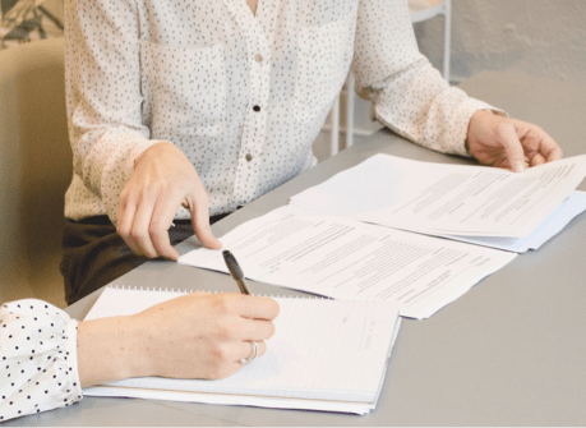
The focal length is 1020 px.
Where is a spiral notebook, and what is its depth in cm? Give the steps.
Position in the image: (291, 359)
Endpoints: (84, 390), (388, 357)
Span in the image = √((388 - 84)² + (390 - 357)²) = 306 px
Actual span ≈ 22.7 cm
Depth = focal length × actual span / span in the image = 1020 × 22.7 / 306 = 75.7 cm
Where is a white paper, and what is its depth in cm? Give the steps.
Position in the image: (353, 259)
Endpoints: (184, 254), (511, 259)
Span in the image = √((511 - 184)² + (259 - 254)²) = 327 px
Actual span ≈ 29.3 cm
Depth = focal length × actual span / span in the image = 1020 × 29.3 / 327 = 91.4 cm
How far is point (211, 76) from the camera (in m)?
1.124
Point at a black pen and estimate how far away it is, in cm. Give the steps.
Position in the image: (235, 271)
Endpoints: (225, 249), (247, 293)
Span in the image = √((247 - 225)² + (293 - 249)²) = 49 px
Actual span ≈ 3.8 cm
Depth = focal length × actual span / span in the image = 1020 × 3.8 / 49 = 79.1 cm
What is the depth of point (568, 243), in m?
0.948
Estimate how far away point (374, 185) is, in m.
1.088
